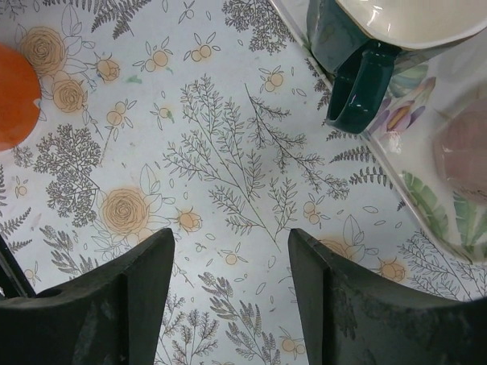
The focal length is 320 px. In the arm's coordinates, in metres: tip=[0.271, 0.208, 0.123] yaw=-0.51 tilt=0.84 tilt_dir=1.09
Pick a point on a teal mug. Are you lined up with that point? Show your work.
Teal mug: pixel (364, 42)
Where the gripper would land if lowered vertically: (235, 215)
Error right in the picture ≈ 0.063 m
Error up in the picture ≈ 0.090 m
Picture right, in the arm's axes = (cos(yaw), sin(yaw)) = (cos(-0.51), sin(-0.51)) = (0.873, -0.488)
Picture up, in the arm's axes = (-sin(yaw), cos(yaw)) = (0.488, 0.873)
Move = error right * picture right + error up * picture up = 0.063 * (0.873, -0.488) + 0.090 * (0.488, 0.873) = (0.099, 0.048) m
Goal = tip + move = (0.271, 0.208) + (0.099, 0.048) = (0.370, 0.256) m
Distance to move = sqrt(0.099^2 + 0.048^2) = 0.110 m
Lined up (within 0.02 m)? 0.110 >= 0.02, so no
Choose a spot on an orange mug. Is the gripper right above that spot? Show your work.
Orange mug: pixel (6, 94)
Where the gripper would land if lowered vertically: (235, 215)
Error right in the picture ≈ -0.162 m
Error up in the picture ≈ 0.091 m
Picture right, in the arm's axes = (cos(yaw), sin(yaw)) = (cos(-0.51), sin(-0.51)) = (0.873, -0.488)
Picture up, in the arm's axes = (-sin(yaw), cos(yaw)) = (0.488, 0.873)
Move = error right * picture right + error up * picture up = -0.162 * (0.873, -0.488) + 0.091 * (0.488, 0.873) = (-0.097, 0.158) m
Goal = tip + move = (0.271, 0.208) + (-0.097, 0.158) = (0.174, 0.366) m
Distance to move = sqrt((-0.097)^2 + 0.158^2) = 0.185 m
Lined up (within 0.02 m)? 0.185 >= 0.02, so no
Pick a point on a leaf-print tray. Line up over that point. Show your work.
Leaf-print tray: pixel (425, 96)
Where the gripper would land if lowered vertically: (235, 215)
Error right in the picture ≈ 0.147 m
Error up in the picture ≈ 0.092 m
Picture right, in the arm's axes = (cos(yaw), sin(yaw)) = (cos(-0.51), sin(-0.51)) = (0.873, -0.488)
Picture up, in the arm's axes = (-sin(yaw), cos(yaw)) = (0.488, 0.873)
Move = error right * picture right + error up * picture up = 0.147 * (0.873, -0.488) + 0.092 * (0.488, 0.873) = (0.173, 0.009) m
Goal = tip + move = (0.271, 0.208) + (0.173, 0.009) = (0.444, 0.217) m
Distance to move = sqrt(0.173^2 + 0.009^2) = 0.173 m
Already lined up (within 0.02 m)? 0.173 >= 0.02, so no
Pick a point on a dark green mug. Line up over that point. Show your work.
Dark green mug: pixel (362, 64)
Where the gripper would land if lowered vertically: (235, 215)
Error right in the picture ≈ 0.063 m
Error up in the picture ≈ 0.081 m
Picture right, in the arm's axes = (cos(yaw), sin(yaw)) = (cos(-0.51), sin(-0.51)) = (0.873, -0.488)
Picture up, in the arm's axes = (-sin(yaw), cos(yaw)) = (0.488, 0.873)
Move = error right * picture right + error up * picture up = 0.063 * (0.873, -0.488) + 0.081 * (0.488, 0.873) = (0.095, 0.040) m
Goal = tip + move = (0.271, 0.208) + (0.095, 0.040) = (0.366, 0.248) m
Distance to move = sqrt(0.095^2 + 0.040^2) = 0.103 m
Already lined up (within 0.02 m)? 0.103 >= 0.02, so no
